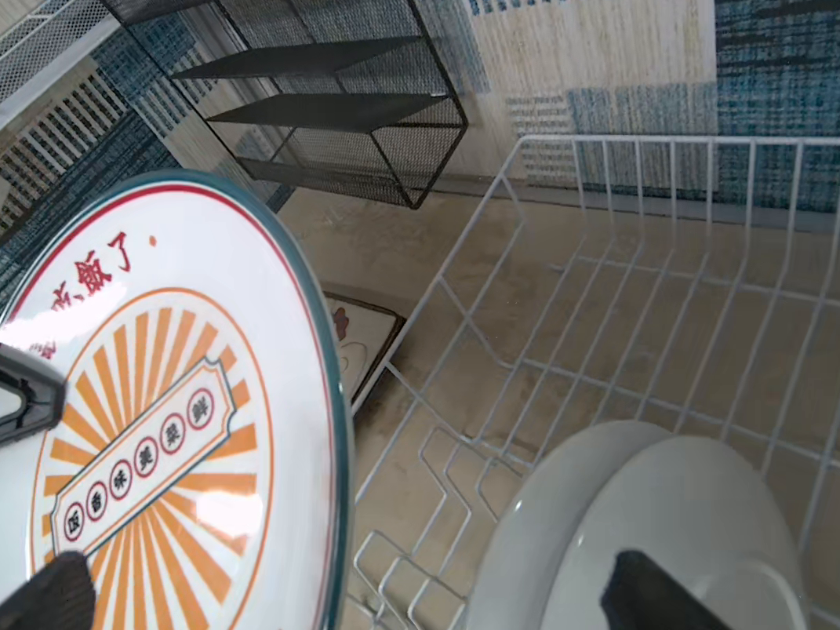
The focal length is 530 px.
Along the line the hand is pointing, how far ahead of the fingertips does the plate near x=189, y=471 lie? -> 0.06 metres
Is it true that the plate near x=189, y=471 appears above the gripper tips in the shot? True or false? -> true
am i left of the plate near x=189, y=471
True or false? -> false
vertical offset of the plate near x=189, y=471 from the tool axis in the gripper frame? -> 0.04 metres down
